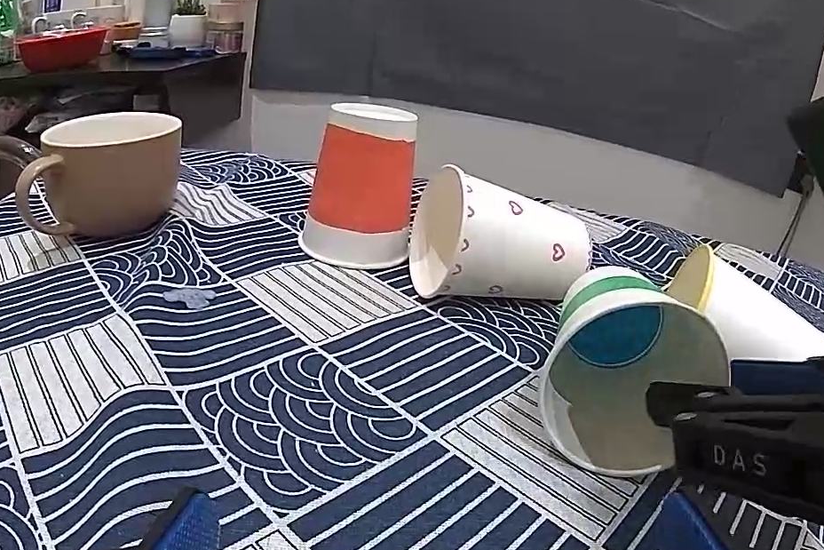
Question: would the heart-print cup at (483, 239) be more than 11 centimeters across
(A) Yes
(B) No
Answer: B

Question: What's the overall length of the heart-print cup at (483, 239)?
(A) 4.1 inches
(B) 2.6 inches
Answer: A

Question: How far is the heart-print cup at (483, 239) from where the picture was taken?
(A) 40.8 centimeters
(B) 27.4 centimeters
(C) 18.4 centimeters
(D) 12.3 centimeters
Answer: B

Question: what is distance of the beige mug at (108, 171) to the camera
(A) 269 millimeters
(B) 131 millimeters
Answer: A

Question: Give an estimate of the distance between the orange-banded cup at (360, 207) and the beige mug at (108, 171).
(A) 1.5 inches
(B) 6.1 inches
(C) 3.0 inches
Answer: B

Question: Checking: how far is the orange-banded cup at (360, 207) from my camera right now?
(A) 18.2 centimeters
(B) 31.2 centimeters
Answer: B

